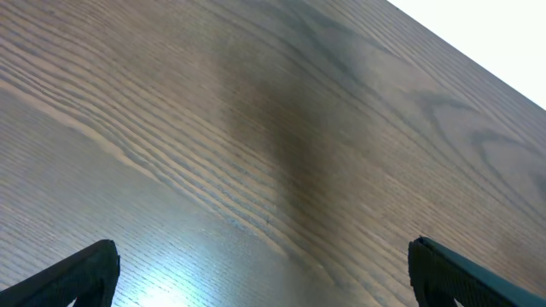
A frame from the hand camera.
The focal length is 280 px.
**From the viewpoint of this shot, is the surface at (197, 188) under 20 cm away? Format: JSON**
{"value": false}

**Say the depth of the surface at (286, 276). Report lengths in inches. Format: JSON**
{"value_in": 11.6}

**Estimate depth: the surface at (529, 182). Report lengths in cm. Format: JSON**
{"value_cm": 37.7}

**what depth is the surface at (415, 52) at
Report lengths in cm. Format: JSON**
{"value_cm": 37.2}

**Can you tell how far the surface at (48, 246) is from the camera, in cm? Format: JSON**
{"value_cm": 25.7}

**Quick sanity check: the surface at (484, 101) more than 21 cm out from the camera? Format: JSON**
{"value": true}

